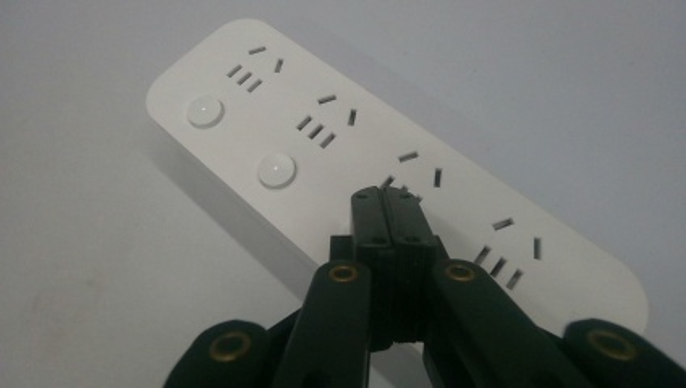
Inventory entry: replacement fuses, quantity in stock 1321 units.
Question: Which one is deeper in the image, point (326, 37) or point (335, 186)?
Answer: Point (326, 37)

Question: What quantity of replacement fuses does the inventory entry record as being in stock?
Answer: The entry records 1321 units in stock.

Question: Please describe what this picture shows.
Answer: The picture shows a dark robotic gripper positioned over a white power strip that lies on a plain, pale surface.

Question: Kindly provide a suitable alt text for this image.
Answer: A dark gripper above a white power strip on a pale surface.

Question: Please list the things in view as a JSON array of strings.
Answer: ["power strip", "gripper", "pale surface"]

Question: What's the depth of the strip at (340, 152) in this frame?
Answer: 135 millimetres

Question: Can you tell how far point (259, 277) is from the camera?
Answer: 151 millimetres

